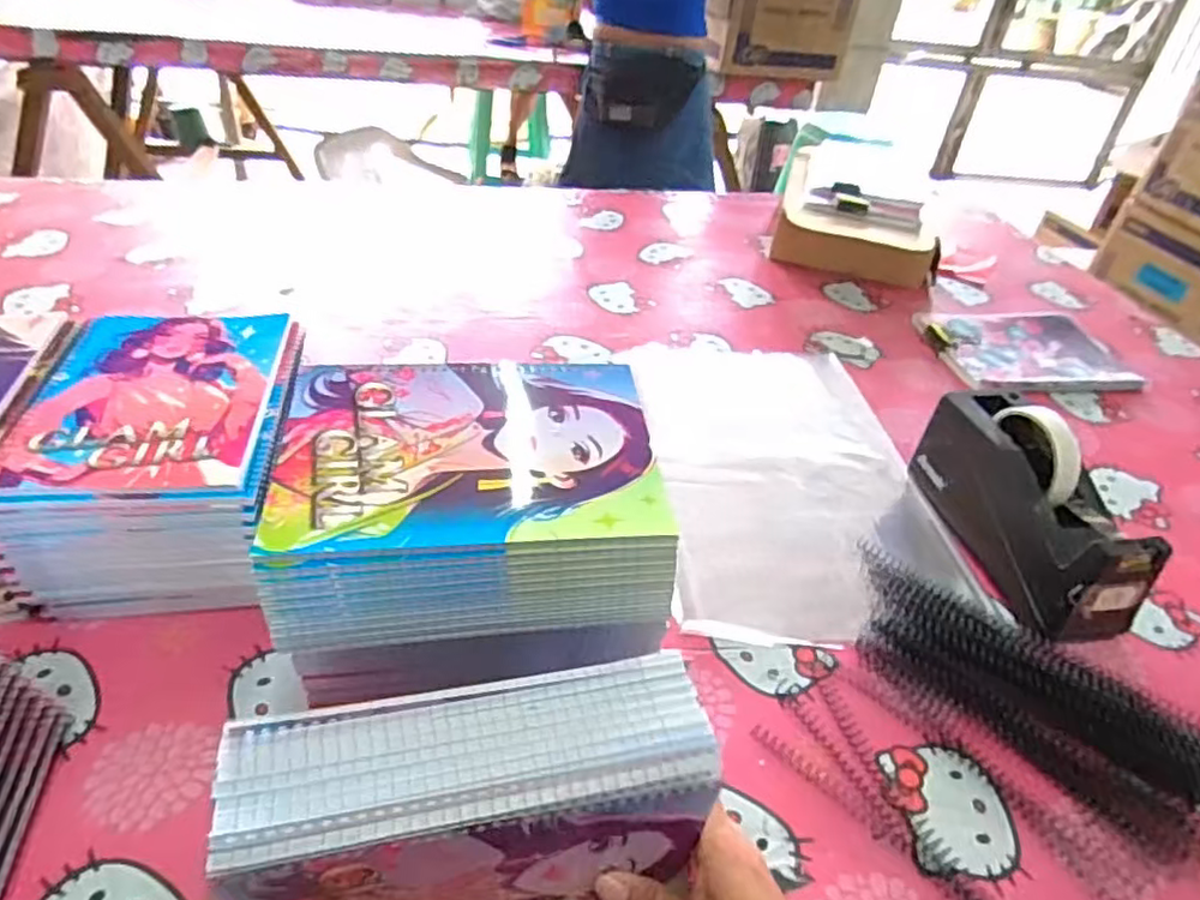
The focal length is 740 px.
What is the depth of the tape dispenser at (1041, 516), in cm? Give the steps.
Edges: (940, 400), (1131, 626)
Real size ≈ 23.7 cm
Size in the image = √((1131 - 940)² + (626 - 400)²) = 296 px
Depth = focal length · real size / size in the image = 740 · 23.7 / 296 = 59.2 cm
